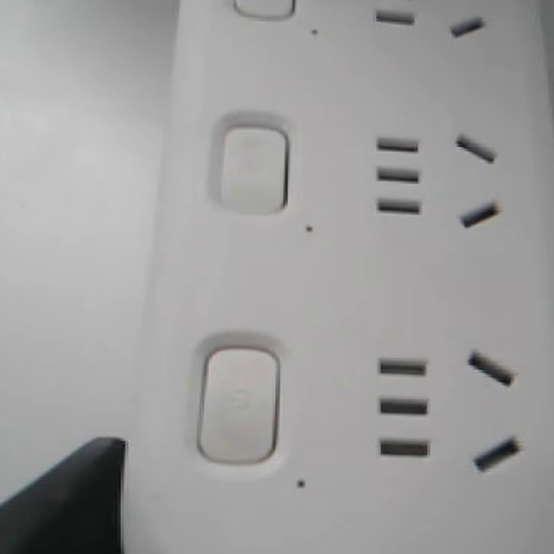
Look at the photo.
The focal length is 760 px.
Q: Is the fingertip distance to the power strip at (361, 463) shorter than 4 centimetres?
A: yes
